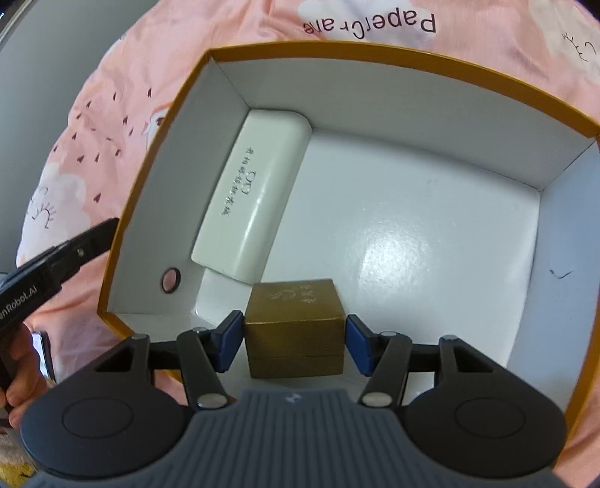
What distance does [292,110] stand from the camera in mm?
237

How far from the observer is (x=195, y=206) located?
232 mm

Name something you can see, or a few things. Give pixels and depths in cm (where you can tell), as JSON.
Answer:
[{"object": "white glasses case", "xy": [251, 202]}, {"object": "small gold box", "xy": [294, 330], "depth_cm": 13.6}, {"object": "box floor", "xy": [431, 244], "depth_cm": 21.2}]

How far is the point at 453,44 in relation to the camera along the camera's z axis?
6.93 inches

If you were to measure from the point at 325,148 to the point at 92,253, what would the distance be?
0.214m

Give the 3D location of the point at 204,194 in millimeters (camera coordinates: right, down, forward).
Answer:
(-81, -52, 238)

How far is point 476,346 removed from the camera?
18.6cm

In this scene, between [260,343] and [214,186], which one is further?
[214,186]

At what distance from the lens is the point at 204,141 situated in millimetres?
213

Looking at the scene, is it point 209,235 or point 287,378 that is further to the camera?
point 209,235

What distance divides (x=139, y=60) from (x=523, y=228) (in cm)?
58.2

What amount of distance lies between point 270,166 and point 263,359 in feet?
0.533

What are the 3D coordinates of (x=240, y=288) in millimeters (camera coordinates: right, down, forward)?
(-49, 32, 248)

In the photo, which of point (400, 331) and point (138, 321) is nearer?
point (138, 321)

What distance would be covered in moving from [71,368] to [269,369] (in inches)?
9.57

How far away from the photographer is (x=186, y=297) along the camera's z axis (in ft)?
0.803

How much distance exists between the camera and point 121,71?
13.82 inches

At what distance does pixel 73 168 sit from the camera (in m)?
0.322
